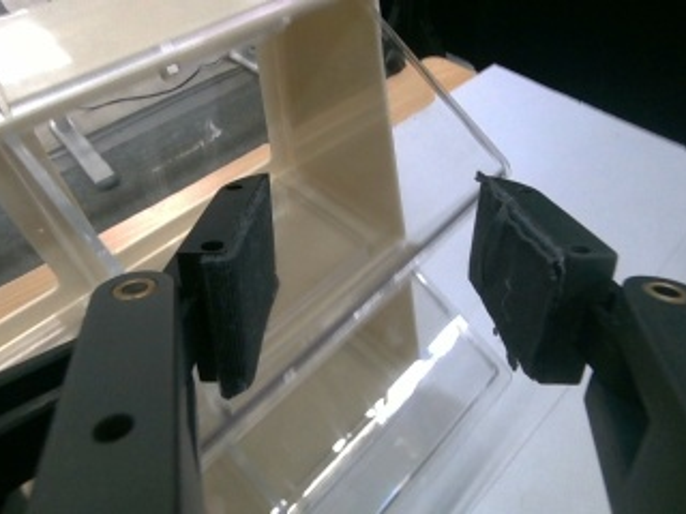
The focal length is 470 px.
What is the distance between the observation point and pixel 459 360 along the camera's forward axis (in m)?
0.343

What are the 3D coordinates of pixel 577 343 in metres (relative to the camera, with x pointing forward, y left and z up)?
(0.087, -0.044, -0.016)

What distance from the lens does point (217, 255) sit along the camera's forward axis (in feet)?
0.271

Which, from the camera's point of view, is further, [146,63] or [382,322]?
[382,322]

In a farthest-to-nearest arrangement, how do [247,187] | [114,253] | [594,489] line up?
[594,489], [114,253], [247,187]

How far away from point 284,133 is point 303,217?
49 mm

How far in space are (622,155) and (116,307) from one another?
555 mm

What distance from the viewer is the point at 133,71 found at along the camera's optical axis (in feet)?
0.384

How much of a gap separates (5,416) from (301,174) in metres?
0.220

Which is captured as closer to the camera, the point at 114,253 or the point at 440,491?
the point at 114,253

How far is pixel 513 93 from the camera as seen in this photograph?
0.575 m

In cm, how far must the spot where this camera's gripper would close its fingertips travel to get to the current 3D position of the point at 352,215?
15.2

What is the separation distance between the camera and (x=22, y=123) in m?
0.104

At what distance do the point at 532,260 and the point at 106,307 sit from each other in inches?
3.01

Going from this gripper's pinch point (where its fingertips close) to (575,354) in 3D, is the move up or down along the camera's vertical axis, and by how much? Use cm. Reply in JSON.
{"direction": "down", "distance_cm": 2.3}

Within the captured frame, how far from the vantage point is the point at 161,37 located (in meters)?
0.124

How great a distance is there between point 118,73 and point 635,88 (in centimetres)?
135.4

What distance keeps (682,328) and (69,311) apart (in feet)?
0.776

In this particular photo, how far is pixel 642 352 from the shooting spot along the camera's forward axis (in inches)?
2.65

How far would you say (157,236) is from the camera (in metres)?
0.241

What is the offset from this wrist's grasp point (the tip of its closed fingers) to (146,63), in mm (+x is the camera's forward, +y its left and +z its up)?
(11, 55, 45)

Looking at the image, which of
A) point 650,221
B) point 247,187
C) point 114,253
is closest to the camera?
point 247,187

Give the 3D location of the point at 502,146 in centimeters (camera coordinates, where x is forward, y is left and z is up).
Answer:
(50.7, -17.4, 12.0)

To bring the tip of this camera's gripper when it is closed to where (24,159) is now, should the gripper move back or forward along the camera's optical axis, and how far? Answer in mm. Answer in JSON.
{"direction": "forward", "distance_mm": 56}

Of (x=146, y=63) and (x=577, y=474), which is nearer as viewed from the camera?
(x=146, y=63)

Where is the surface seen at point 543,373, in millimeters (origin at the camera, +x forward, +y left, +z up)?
(90, -39, -23)

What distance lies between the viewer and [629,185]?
0.467 meters
